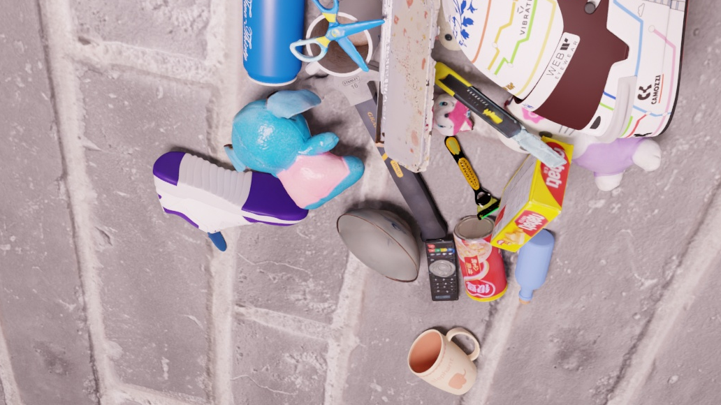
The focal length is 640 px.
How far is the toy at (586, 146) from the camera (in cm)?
83.0
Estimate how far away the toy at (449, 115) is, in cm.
87.2
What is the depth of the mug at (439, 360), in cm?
110.9
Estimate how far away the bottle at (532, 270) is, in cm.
99.0
